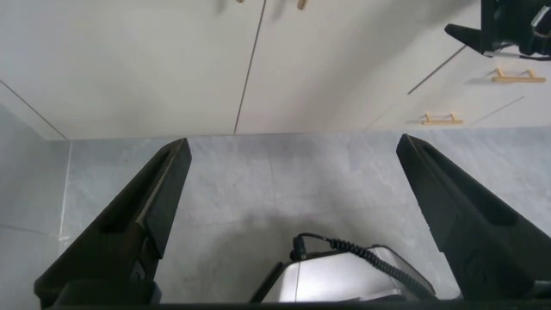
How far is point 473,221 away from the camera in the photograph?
8.1 centimetres

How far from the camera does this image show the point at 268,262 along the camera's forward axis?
76.8 centimetres

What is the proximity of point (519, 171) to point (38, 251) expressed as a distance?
172.9cm

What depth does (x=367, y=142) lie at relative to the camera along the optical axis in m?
0.994

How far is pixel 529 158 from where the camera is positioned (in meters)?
1.264

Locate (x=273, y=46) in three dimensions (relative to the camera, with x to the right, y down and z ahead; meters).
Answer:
(0.000, -0.183, 0.450)

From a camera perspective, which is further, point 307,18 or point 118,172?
point 118,172

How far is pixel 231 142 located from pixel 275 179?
0.178 metres

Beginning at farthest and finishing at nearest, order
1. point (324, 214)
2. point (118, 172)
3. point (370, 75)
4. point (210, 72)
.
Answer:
1. point (324, 214)
2. point (118, 172)
3. point (370, 75)
4. point (210, 72)

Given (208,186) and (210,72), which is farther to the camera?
(208,186)

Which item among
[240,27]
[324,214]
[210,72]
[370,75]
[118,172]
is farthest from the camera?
[324,214]

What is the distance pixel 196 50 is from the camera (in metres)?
0.431

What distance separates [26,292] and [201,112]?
0.493 metres

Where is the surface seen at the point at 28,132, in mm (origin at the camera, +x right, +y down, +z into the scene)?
(-490, -53, 548)

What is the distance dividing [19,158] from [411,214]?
1072mm

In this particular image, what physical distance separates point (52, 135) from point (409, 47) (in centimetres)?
74.4

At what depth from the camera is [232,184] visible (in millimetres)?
814

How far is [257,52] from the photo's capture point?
457 mm

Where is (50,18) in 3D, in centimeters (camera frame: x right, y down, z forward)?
(-27.7, -17.4, 34.0)

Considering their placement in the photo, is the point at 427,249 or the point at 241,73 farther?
the point at 427,249

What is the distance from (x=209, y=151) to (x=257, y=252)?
32.5 centimetres

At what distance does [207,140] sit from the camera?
0.837m

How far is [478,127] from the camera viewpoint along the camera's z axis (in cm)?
106.0
